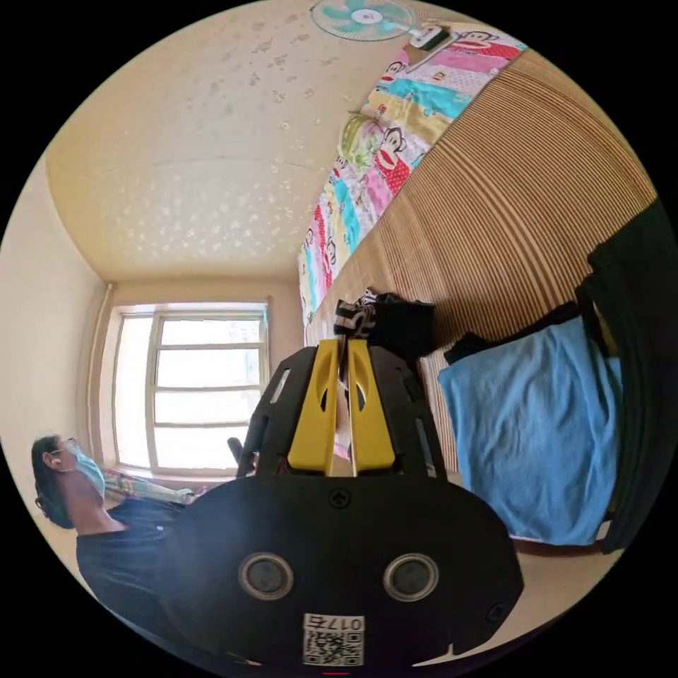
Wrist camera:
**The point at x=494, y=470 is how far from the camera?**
0.265 meters

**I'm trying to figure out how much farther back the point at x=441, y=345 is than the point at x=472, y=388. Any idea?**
0.085 meters

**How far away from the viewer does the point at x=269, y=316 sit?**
2.046 meters

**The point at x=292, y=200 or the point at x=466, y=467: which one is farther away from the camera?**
the point at x=292, y=200

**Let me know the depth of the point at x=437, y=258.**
0.408 meters

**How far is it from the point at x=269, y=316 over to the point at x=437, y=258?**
1.908 meters

